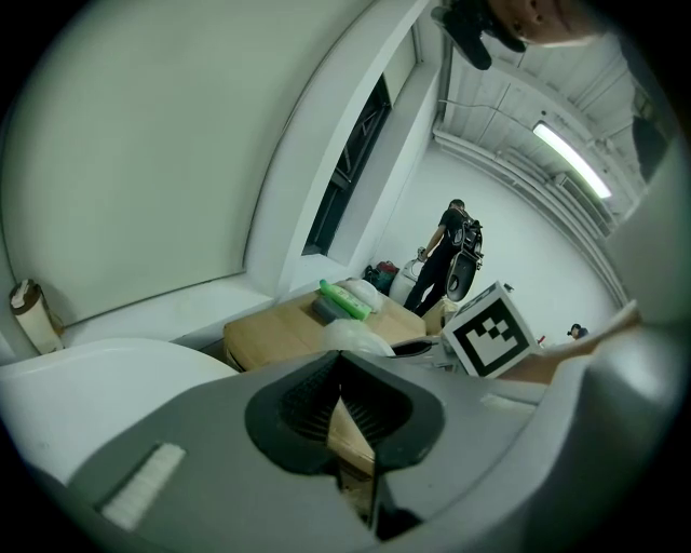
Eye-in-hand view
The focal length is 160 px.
how far between point (243,353) and point (461,323)
[mm]
Around 362 mm.
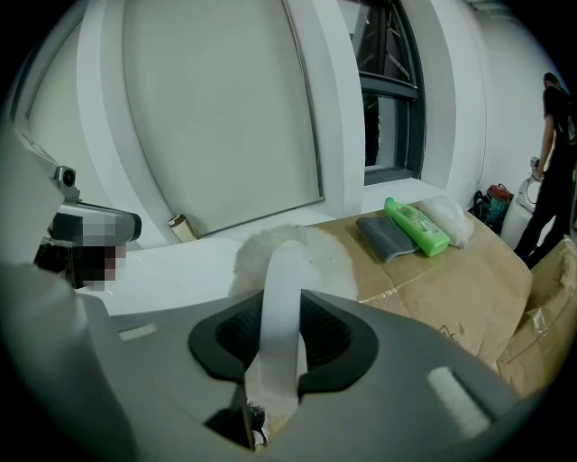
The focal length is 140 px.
how far between point (300,151) and point (218,196)
[mm]
Around 446 mm.
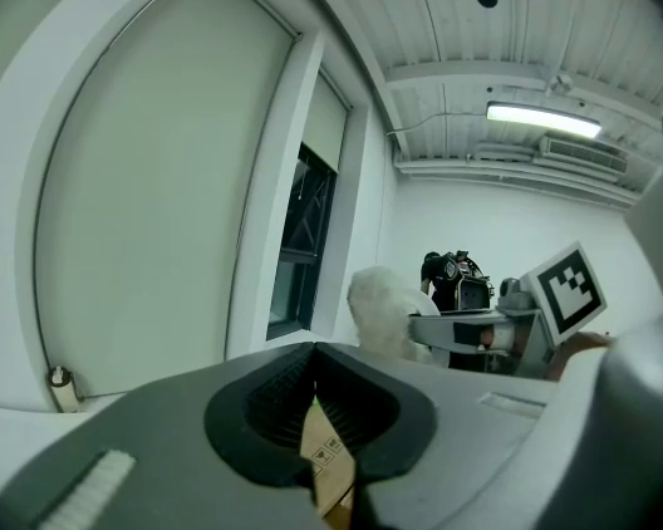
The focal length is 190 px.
how far between point (461,147) and point (317,151)
[mm]
Around 2297 mm.
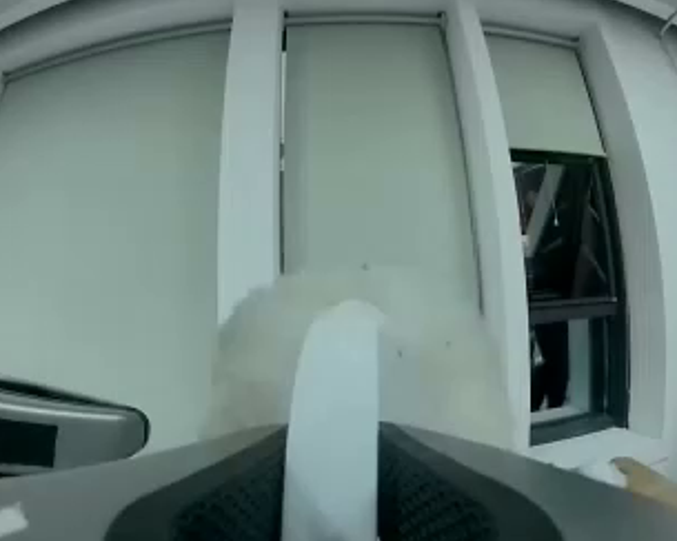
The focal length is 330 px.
how far between point (562,60) and point (604,457)
[mm]
Around 2074 mm.
